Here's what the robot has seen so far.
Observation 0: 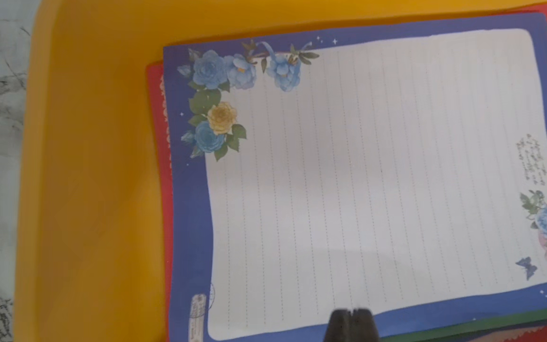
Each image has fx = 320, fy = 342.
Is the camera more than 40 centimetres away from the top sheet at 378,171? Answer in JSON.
{"result": false}
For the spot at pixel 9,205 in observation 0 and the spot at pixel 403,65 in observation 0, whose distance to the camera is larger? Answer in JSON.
{"result": "spot at pixel 9,205 in observation 0"}
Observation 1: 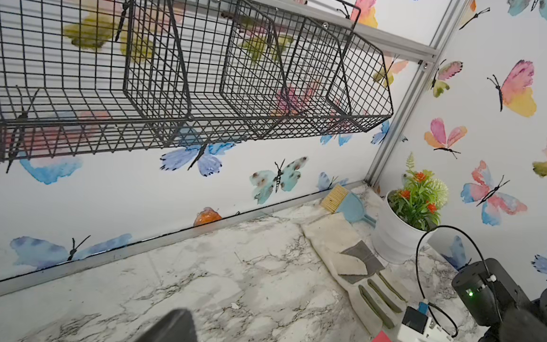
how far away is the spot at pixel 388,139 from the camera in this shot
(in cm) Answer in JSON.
{"result_cm": 90}
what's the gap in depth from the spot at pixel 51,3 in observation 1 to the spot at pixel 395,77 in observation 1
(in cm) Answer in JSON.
{"result_cm": 41}
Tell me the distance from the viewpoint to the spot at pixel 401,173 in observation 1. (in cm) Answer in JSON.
{"result_cm": 90}
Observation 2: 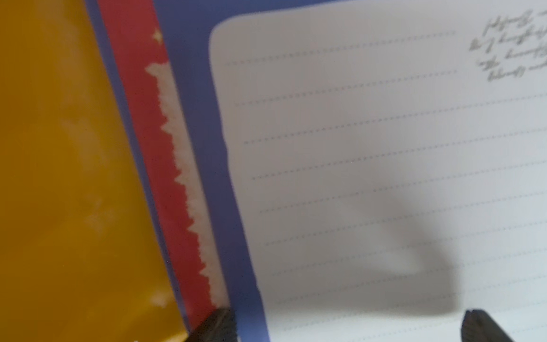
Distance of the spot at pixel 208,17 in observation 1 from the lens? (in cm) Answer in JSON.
{"result_cm": 41}
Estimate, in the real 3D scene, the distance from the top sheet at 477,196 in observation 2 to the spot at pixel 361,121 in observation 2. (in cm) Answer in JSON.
{"result_cm": 4}
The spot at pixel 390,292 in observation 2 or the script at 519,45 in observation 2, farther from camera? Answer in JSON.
{"result": "spot at pixel 390,292 in observation 2"}
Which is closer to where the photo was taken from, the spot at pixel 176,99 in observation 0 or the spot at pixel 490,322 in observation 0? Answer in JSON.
{"result": "spot at pixel 490,322 in observation 0"}
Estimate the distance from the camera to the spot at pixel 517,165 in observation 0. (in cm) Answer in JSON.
{"result_cm": 17}
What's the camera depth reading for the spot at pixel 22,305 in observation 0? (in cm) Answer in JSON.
{"result_cm": 15}
